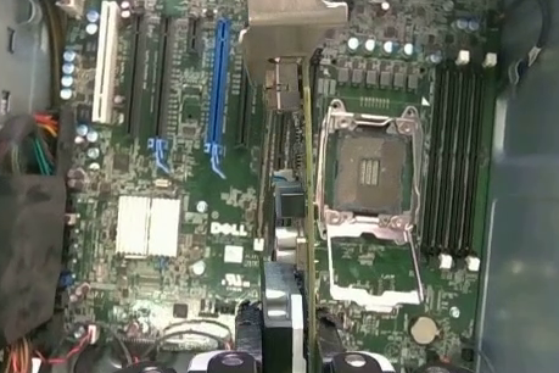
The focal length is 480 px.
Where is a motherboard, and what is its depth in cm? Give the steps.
Location: (182, 160)
Edges: (76, 139), (487, 171)
Size in pixels = sqrt((487 - 76)**2 + (171 - 139)**2) = 412 px
Real size ~ 30.4 cm
Distance = focal length * real size / size in pixels = 480 * 30.4 / 412 = 35.4 cm
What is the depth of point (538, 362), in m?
0.28
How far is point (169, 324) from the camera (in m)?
0.35
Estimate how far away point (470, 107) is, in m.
0.36
